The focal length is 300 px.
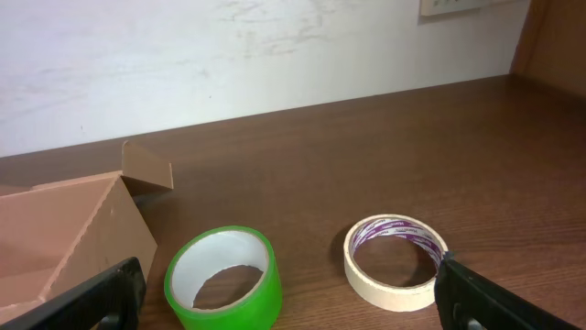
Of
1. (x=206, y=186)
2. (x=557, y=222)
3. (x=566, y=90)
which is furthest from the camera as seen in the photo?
(x=566, y=90)

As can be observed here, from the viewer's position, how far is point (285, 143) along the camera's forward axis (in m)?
0.50

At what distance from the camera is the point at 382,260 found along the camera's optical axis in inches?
11.19

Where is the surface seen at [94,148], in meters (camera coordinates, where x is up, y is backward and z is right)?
(0.030, -0.569, -0.377)

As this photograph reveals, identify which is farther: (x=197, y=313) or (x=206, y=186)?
(x=206, y=186)

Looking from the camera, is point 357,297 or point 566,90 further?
point 566,90

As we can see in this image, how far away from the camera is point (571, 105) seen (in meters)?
0.49

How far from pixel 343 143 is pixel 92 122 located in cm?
49.0

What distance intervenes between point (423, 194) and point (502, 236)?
88 millimetres

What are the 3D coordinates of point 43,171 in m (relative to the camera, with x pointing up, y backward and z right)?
(-0.013, -0.516, -0.433)

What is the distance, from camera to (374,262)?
28.3 centimetres

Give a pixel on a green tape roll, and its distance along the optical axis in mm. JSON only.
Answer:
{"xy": [224, 277], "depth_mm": 289}

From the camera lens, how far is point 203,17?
510 mm

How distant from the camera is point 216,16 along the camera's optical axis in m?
0.51

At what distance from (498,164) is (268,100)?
15.94 inches

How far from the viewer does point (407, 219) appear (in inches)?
11.44

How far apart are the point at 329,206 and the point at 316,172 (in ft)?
0.24

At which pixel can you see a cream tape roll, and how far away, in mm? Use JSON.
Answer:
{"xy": [395, 261], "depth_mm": 281}

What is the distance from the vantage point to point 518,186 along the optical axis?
0.34m
